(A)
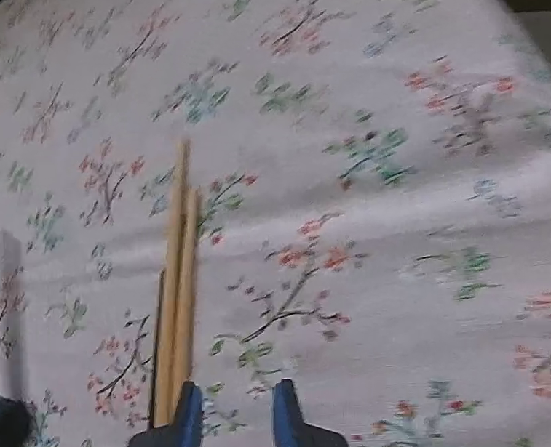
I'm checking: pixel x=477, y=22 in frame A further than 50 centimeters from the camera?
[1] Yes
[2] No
2
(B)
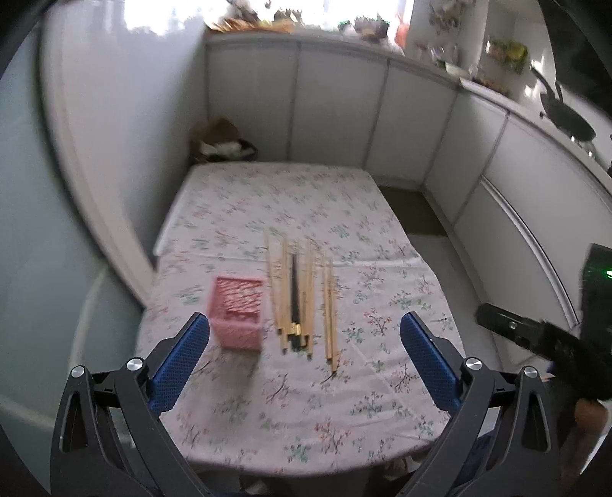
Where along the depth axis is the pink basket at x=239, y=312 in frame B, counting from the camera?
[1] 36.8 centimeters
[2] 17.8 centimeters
1
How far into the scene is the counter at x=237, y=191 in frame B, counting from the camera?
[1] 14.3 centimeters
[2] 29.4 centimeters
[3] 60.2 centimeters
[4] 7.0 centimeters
3
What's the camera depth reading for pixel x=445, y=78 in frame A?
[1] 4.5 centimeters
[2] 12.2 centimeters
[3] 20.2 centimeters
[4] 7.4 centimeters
3
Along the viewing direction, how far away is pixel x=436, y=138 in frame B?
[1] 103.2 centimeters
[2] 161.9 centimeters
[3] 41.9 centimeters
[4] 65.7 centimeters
1
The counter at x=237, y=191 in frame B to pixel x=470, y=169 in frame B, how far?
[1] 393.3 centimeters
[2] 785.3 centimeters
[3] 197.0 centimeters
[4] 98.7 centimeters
4
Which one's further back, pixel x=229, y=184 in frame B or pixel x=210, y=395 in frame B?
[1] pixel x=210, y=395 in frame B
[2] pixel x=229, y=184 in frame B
2
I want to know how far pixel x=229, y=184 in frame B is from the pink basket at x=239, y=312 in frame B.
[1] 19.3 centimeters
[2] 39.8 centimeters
2
